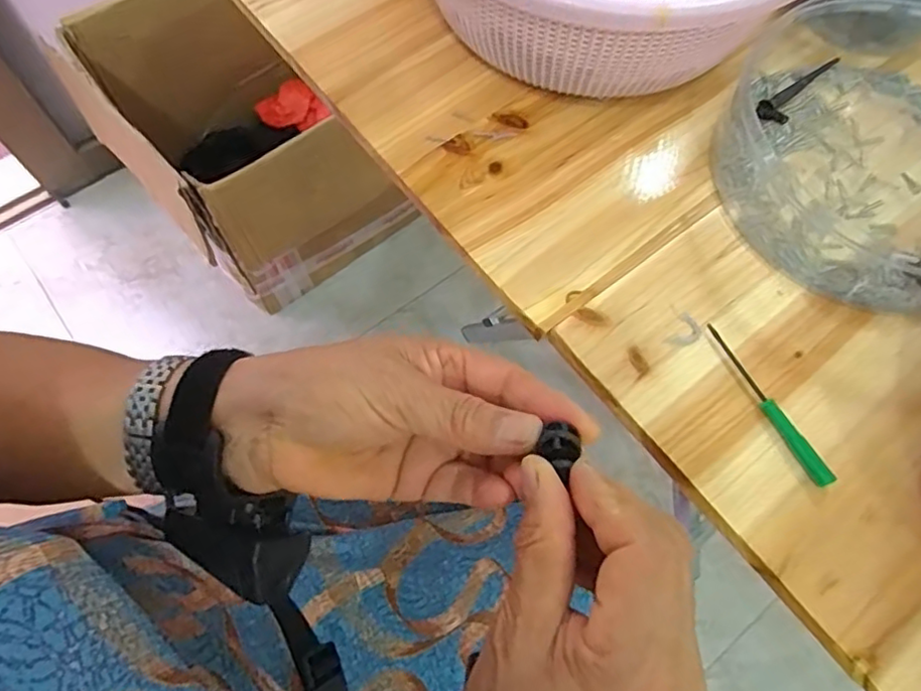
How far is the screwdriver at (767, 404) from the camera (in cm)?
32.6
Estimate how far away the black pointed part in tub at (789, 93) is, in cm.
41.0
